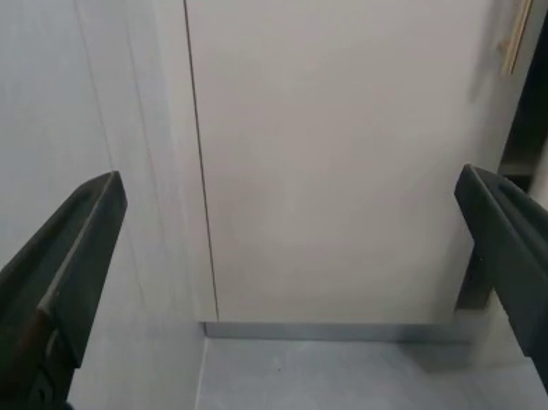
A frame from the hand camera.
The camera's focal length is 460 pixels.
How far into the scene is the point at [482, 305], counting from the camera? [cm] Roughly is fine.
78

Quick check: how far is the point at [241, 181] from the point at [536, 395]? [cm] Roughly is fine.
64

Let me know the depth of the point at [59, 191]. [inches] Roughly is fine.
11

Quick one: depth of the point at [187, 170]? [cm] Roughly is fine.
62

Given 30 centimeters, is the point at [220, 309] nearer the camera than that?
no

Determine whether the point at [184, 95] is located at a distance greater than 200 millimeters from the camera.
yes

